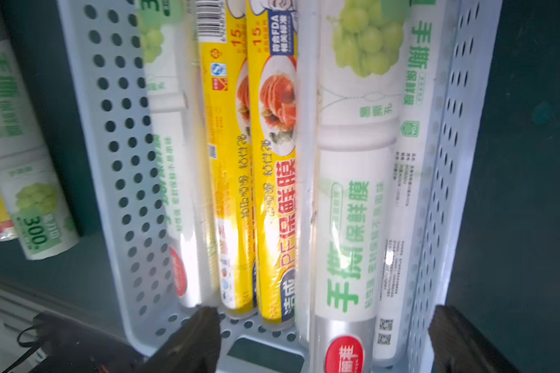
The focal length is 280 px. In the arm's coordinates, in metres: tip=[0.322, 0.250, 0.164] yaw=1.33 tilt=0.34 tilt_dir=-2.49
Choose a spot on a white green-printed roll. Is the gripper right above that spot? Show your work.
White green-printed roll: at (352, 183)
Where the gripper would land: (360, 235)
Offset right in the image ≈ -0.004 m
Offset up in the image ≈ 0.029 m
Image right, in the arm's axes = (cos(yaw), sin(yaw)) = (cos(1.33), sin(1.33)) = (0.238, 0.971)
Image up, in the arm's axes = (-sin(yaw), cos(yaw)) = (-0.971, 0.238)
Move = offset right × image right + offset up × image up = -0.004 × (0.238, 0.971) + 0.029 × (-0.971, 0.238) = (-0.029, 0.003) m
New position = tip + move = (0.322, 0.250) + (-0.029, 0.003) = (0.293, 0.253) m
Length of the move = √((-0.029)² + 0.003²) = 0.029 m
Lined up (within 0.02 m)? 0.029 ≥ 0.02, so no
